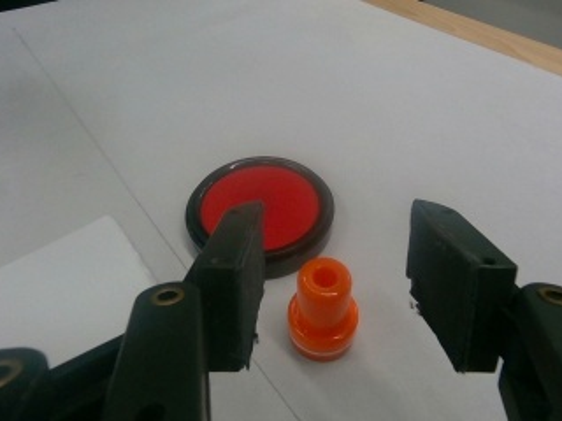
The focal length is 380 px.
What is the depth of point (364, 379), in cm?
13.7
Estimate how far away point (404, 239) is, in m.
0.18
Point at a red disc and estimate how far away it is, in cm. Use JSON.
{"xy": [271, 185], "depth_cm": 19.0}
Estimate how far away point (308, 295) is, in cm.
12.4
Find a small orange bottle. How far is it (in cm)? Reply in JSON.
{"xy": [324, 307], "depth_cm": 12.4}
